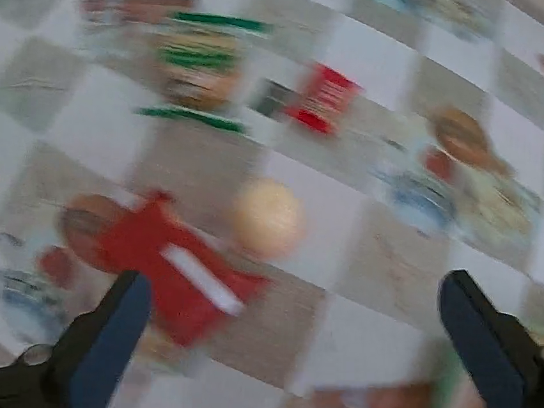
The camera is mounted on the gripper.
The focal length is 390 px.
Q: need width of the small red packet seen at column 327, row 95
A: 0.029m.
